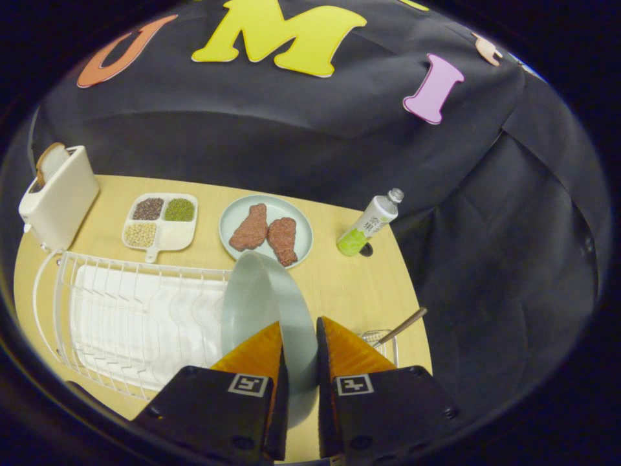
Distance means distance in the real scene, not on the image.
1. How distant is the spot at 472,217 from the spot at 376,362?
0.897 m
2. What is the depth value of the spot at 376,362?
0.079 m
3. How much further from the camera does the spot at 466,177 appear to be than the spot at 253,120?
0.257 m
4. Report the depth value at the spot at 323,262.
0.482 m
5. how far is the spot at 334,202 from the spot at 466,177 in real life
0.636 m
